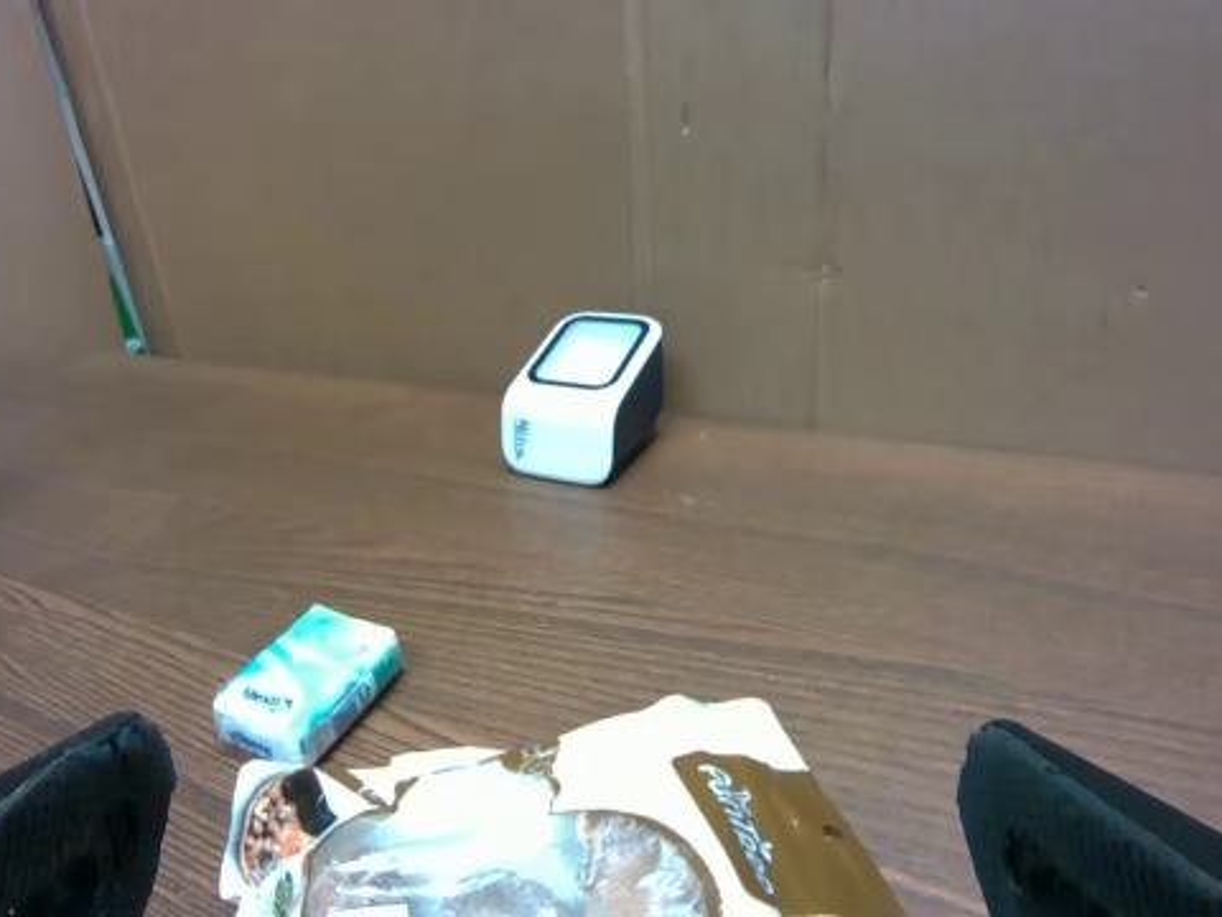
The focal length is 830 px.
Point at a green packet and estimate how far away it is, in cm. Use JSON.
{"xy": [299, 696], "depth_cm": 35.5}
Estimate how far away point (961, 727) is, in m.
0.34
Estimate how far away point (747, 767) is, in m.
0.31
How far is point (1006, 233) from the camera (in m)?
0.53
